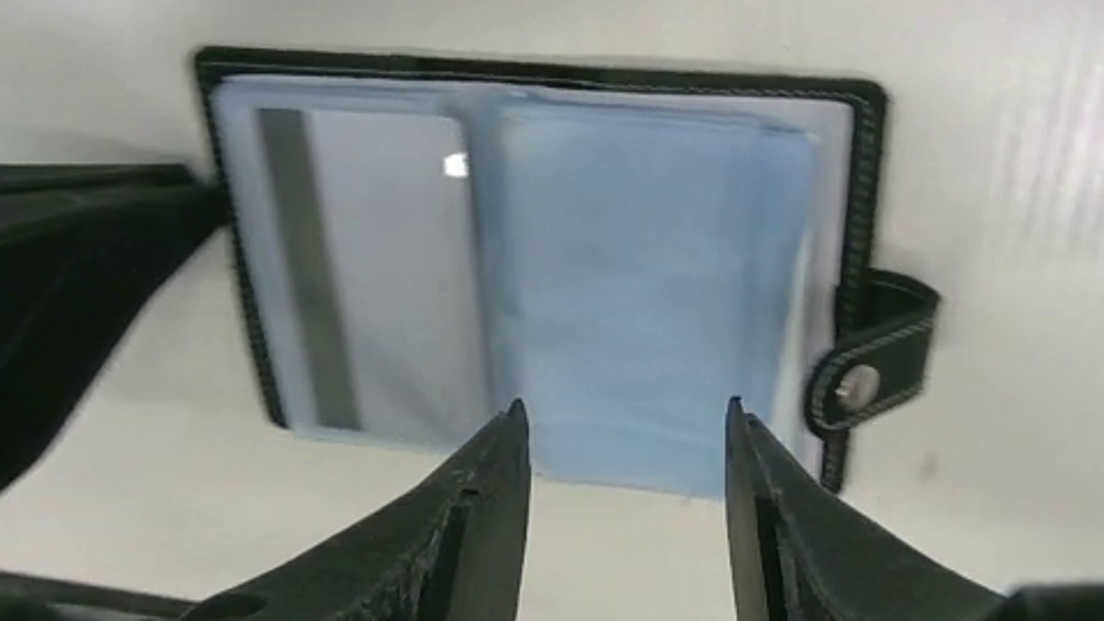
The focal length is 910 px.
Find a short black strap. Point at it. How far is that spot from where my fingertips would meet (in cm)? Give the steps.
Where the fingertips would meet: pixel (625, 436), depth ≈ 14.9 cm
Short black strap: pixel (874, 370), depth ≈ 19.1 cm
Ahead = object depth - fingertip depth = 19.1 - 14.9 = 4.2 cm
Right of the fingertips ≈ 5.1 cm
Down from the fingertips ≈ -0.8 cm
Total distance = sqrt(ahead^2 + right^2 + down^2) = sqrt(4.2^2 + 5.1^2 + (-0.8)^2) = 6.7 cm
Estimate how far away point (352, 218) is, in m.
0.21
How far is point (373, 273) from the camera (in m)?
0.21
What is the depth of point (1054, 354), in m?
0.20
